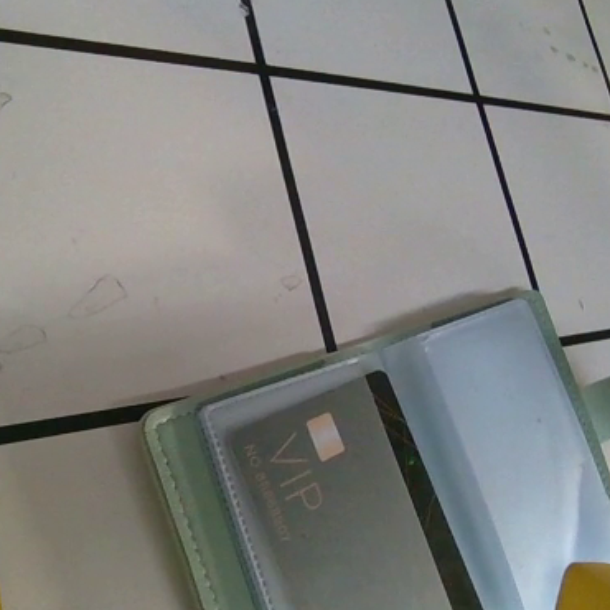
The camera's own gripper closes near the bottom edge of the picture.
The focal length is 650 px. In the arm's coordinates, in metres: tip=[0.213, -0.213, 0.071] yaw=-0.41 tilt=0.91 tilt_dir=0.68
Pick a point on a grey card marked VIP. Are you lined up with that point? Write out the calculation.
Grey card marked VIP: at (360, 534)
Spot straight below the gripper: (131, 583)
Gap right in the picture ≈ 0.056 m
Gap up in the picture ≈ 0.011 m
Picture right, in the arm's axes = (cos(yaw), sin(yaw)) = (cos(-0.41), sin(-0.41)) = (0.917, -0.399)
Picture up, in the arm's axes = (-sin(yaw), cos(yaw)) = (0.399, 0.917)
Move = gap right × picture right + gap up × picture up = 0.056 × (0.917, -0.399) + 0.011 × (0.399, 0.917) = (0.056, -0.012) m
New position = tip + move = (0.213, -0.213) + (0.056, -0.012) = (0.269, -0.225) m
Distance to move = √(0.056² + (-0.012)²) = 0.057 m
Lined up (within 0.02 m)? 0.057 ≥ 0.02, so no
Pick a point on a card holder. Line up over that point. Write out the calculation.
Card holder: at (399, 528)
Spot straight below the gripper: (131, 583)
Gap right in the picture ≈ 0.069 m
Gap up in the picture ≈ 0.012 m
Picture right, in the arm's axes = (cos(yaw), sin(yaw)) = (cos(-0.41), sin(-0.41)) = (0.917, -0.399)
Picture up, in the arm's axes = (-sin(yaw), cos(yaw)) = (0.399, 0.917)
Move = gap right × picture right + gap up × picture up = 0.069 × (0.917, -0.399) + 0.012 × (0.399, 0.917) = (0.068, -0.017) m
New position = tip + move = (0.213, -0.213) + (0.068, -0.017) = (0.281, -0.230) m
Distance to move = √(0.068² + (-0.017)²) = 0.070 m
Lined up before moving (within 0.02 m)? 0.070 ≥ 0.02, so no
